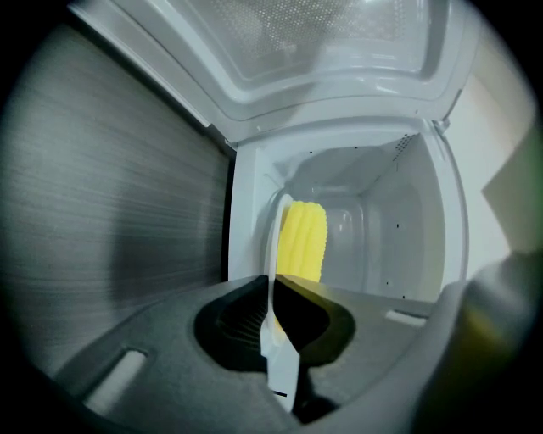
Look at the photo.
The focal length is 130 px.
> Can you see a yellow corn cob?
Yes.
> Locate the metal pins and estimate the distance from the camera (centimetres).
Not found.
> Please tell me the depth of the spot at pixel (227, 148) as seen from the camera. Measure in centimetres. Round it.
14
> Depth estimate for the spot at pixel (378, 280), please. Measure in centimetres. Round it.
22
